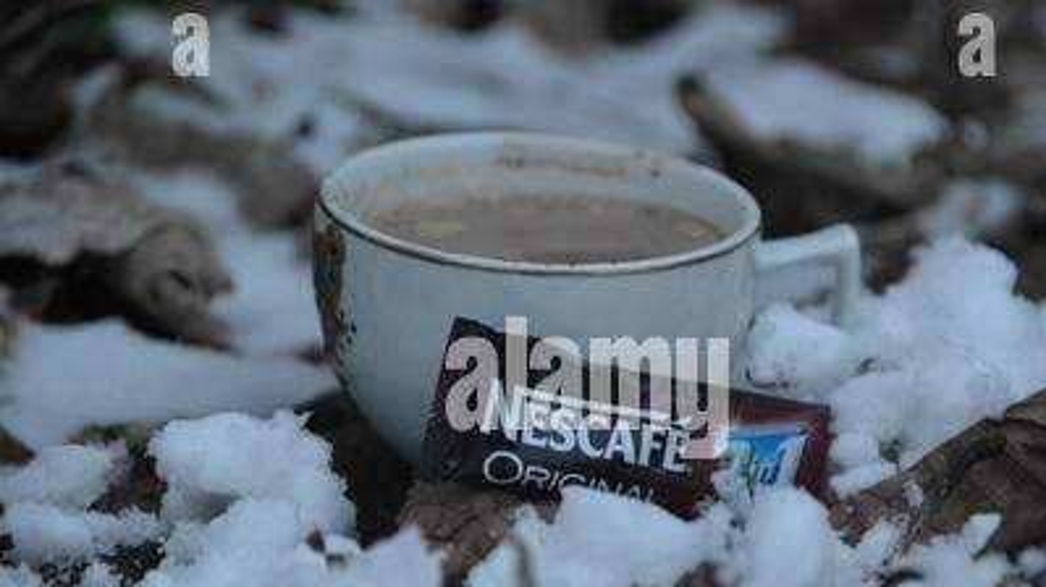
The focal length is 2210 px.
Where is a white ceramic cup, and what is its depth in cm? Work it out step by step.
Location: (557, 297)
Edges: (315, 281), (855, 239)
Size in the image = √((855 − 315)² + (281 − 239)²) = 542 px
Physical size ≈ 11.3 cm
Distance = focal length × physical size / size in the image = 2210 × 11.3 / 542 = 46.1 cm
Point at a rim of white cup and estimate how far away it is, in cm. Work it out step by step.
Location: (538, 268)
Edges: (318, 195), (758, 221)
Size in the image = √((758 − 318)² + (221 − 195)²) = 441 px
Physical size ≈ 9.4 cm
Distance = focal length × physical size / size in the image = 2210 × 9.4 / 441 = 47.1 cm
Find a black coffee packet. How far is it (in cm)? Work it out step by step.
Location: (606, 428)
Edges: (433, 402), (827, 454)
Size in the image = √((827 − 433)² + (454 − 402)²) = 397 px
Physical size ≈ 7.9 cm
Distance = focal length × physical size / size in the image = 2210 × 7.9 / 397 = 44.0 cm
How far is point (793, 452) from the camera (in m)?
0.455
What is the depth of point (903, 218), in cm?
66.4
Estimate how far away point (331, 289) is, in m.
0.467
